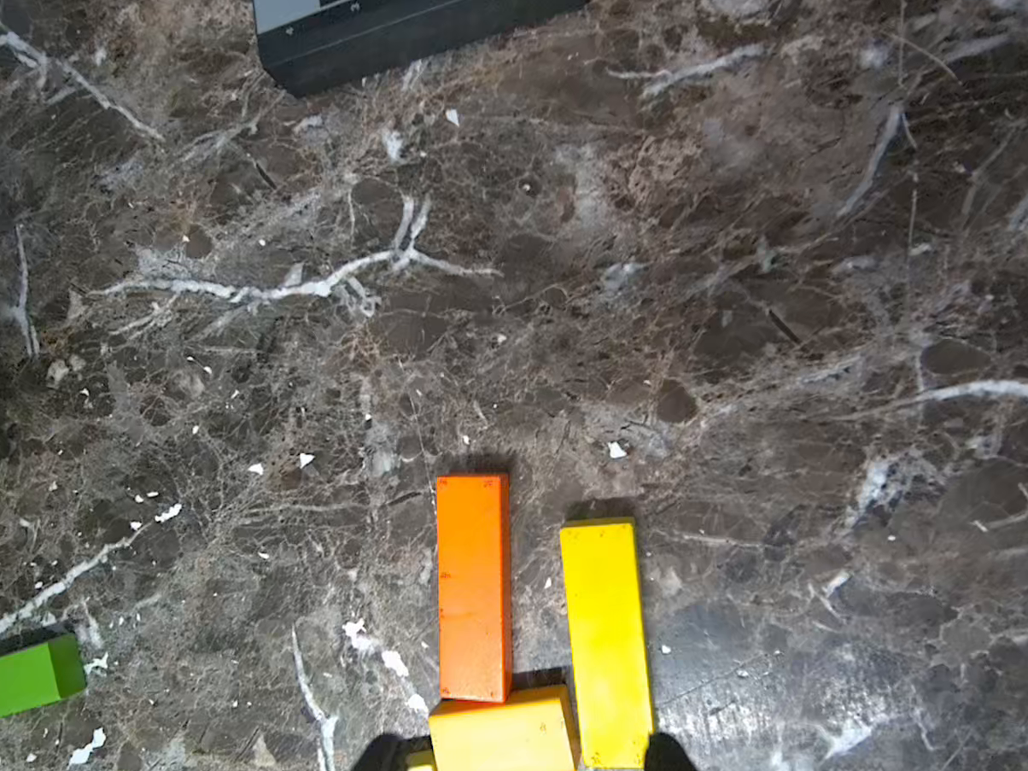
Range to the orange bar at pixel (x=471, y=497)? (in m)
Depth: 0.244 meters.
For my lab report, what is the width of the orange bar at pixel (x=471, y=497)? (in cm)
It measures about 3.1 centimeters.
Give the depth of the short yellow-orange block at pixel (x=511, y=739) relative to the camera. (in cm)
Maybe 23.9 centimeters.
